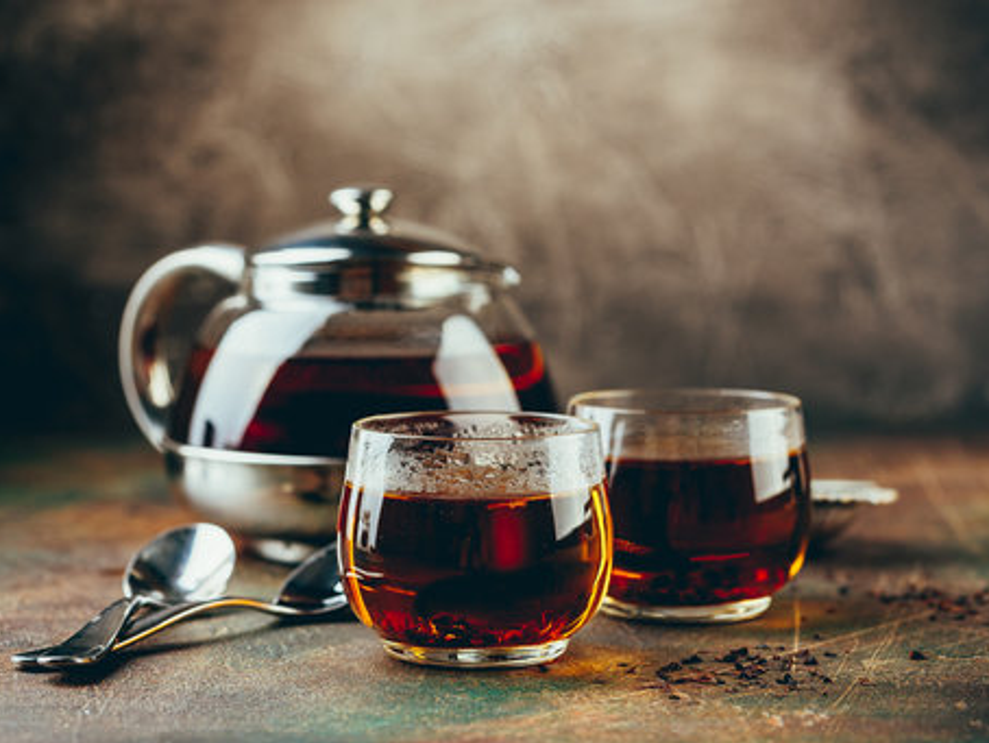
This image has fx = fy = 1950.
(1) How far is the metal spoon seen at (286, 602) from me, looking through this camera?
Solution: 67.5 cm.
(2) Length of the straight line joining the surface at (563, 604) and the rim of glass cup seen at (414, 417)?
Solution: 8.5 cm.
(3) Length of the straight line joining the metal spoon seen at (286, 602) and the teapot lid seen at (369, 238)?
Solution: 14.5 cm.
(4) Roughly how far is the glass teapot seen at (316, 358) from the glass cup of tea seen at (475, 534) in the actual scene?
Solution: 14.8 cm.
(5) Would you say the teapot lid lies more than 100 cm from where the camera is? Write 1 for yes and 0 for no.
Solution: 0
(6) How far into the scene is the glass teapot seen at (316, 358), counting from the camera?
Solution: 72.0 cm.
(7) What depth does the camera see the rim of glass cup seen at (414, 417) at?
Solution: 64.6 cm.
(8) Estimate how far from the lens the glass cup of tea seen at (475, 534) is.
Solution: 59.8 cm.
